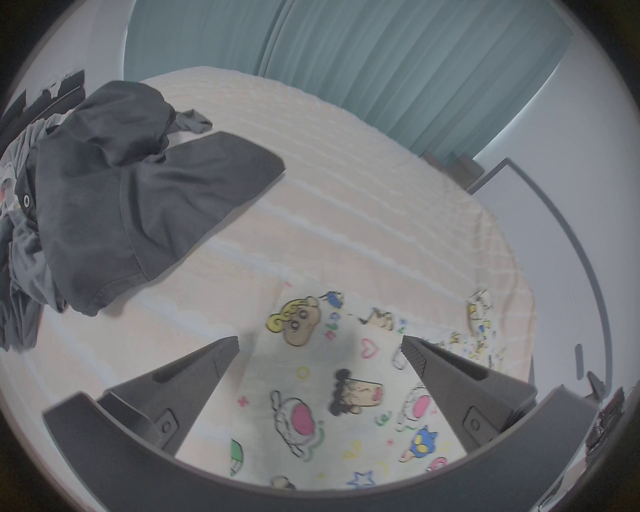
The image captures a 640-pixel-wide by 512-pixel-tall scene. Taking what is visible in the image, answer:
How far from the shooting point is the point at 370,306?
188mm

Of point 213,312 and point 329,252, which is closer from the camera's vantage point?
point 213,312

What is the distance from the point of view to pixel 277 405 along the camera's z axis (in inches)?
4.18

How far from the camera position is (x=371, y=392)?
0.14 metres

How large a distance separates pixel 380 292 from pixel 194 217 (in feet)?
0.74

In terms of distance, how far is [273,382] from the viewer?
0.12 m

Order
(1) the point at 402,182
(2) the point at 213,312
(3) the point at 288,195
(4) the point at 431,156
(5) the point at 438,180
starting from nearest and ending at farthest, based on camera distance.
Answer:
(2) the point at 213,312, (3) the point at 288,195, (1) the point at 402,182, (5) the point at 438,180, (4) the point at 431,156

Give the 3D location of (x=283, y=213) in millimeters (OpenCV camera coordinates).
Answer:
(-45, -55, 215)

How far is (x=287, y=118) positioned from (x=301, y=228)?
1.328 feet

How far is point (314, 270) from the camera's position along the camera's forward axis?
0.623 ft

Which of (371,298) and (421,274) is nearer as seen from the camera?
(371,298)

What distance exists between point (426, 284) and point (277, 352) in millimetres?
253

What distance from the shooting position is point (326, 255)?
0.21 metres

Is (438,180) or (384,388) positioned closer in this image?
(384,388)

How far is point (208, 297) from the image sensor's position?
0.13m

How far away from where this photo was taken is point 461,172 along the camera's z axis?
1.01 metres

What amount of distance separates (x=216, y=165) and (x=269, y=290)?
152 mm

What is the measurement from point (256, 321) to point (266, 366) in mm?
39

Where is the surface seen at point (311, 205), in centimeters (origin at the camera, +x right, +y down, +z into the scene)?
(-1.1, -7.4, 24.4)

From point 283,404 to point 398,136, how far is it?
5.077 ft

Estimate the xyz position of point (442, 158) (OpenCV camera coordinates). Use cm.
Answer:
(106.2, -84.1, 116.4)

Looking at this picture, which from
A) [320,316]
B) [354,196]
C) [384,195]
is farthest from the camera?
[384,195]

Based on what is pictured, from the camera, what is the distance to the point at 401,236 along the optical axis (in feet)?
0.98
